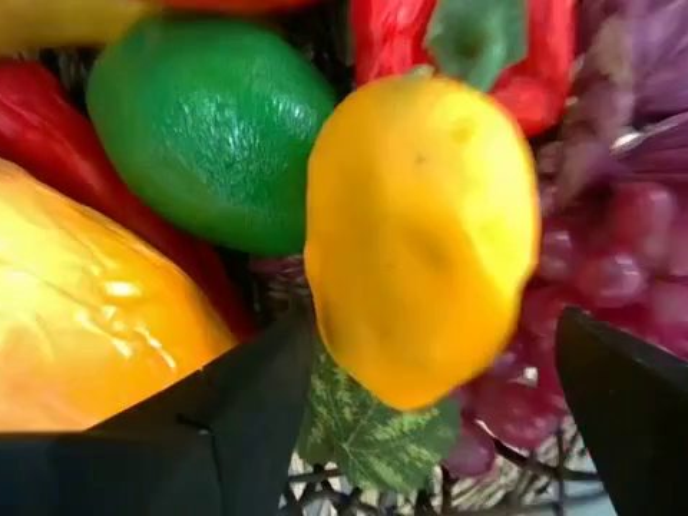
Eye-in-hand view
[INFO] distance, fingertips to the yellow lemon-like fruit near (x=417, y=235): 2.7 cm
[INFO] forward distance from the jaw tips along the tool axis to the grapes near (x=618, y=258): 1.7 cm
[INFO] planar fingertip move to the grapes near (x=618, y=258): Right 4.6 cm, up 1.2 cm
